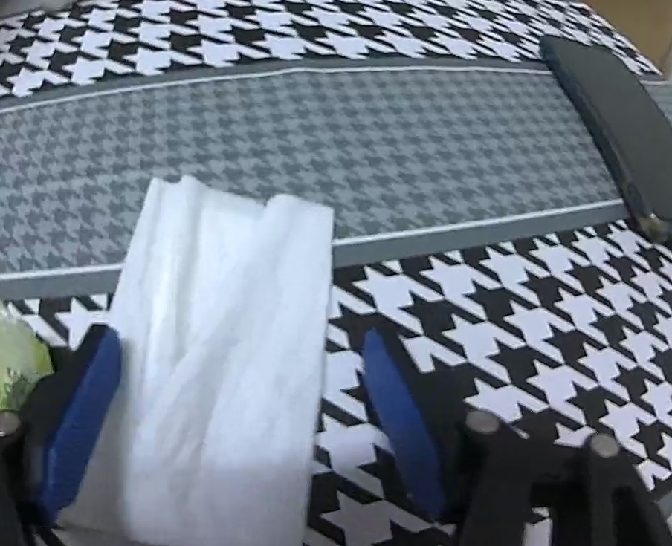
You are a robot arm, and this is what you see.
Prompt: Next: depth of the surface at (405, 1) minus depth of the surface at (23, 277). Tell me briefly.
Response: Around 0.145 m, I think.

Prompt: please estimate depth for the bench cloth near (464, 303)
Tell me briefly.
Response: Around 0.152 m.

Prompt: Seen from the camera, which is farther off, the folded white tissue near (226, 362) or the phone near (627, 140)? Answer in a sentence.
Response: That's the phone.

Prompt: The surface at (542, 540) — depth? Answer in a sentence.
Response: The depth is 0.111 m.

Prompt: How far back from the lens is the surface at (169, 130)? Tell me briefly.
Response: Around 0.178 m.

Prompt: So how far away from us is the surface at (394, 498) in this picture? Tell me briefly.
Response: Looks like 0.115 m.

